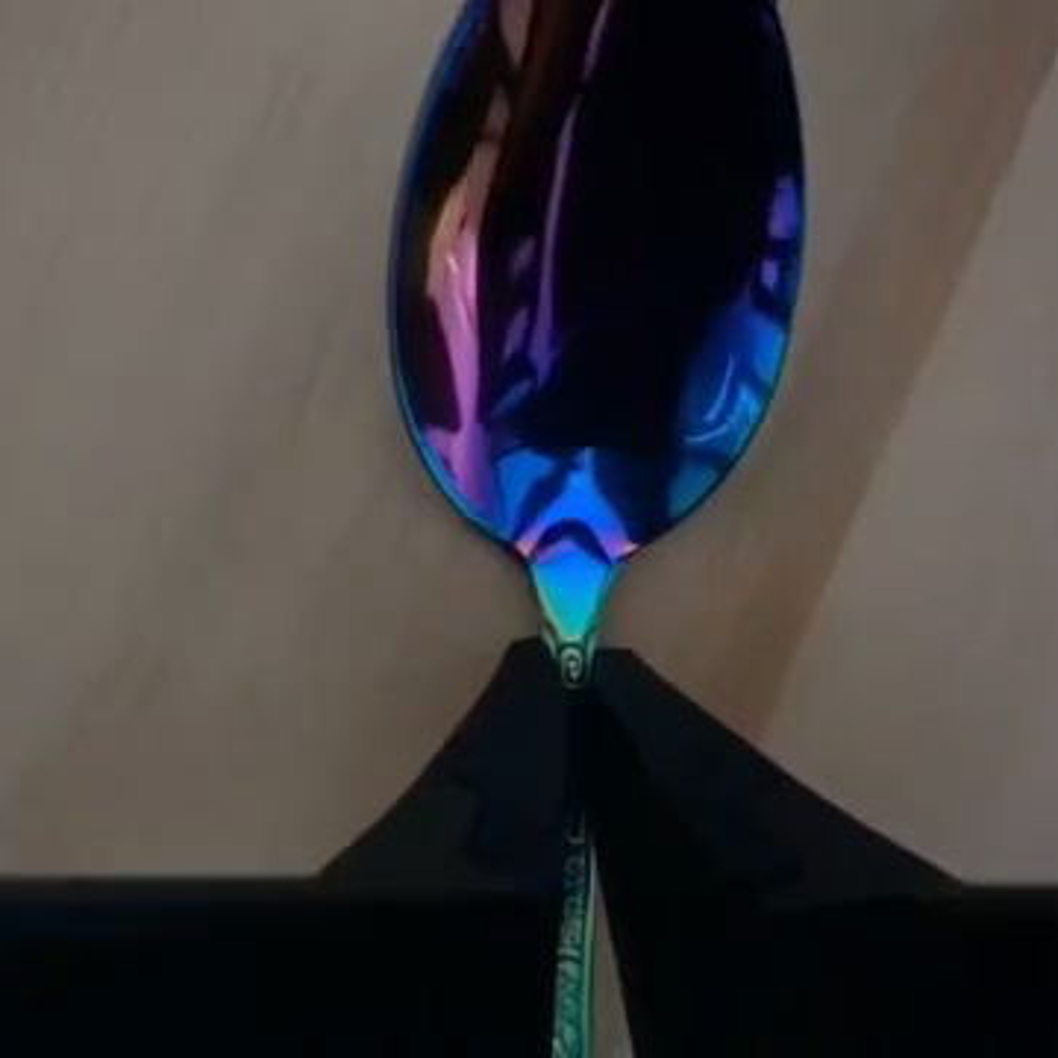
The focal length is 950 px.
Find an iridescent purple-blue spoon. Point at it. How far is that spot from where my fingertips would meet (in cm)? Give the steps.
Where the fingertips would meet: at (585, 704), depth ≈ 11.0 cm
Iridescent purple-blue spoon: at (595, 280), depth ≈ 9.6 cm
Ahead = object depth - fingertip depth = 9.6 - 11.0 = -1.4 cm
Right of the fingertips ≈ 0.0 cm
Down from the fingertips ≈ -4.5 cm
Straight-line distance = √(ahead² + right² + down²) = √((-1.4)² + 0.0² + (-4.5)²) = 4.7 cm
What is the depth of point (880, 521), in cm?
10.3
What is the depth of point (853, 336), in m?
0.102
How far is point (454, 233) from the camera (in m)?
0.094
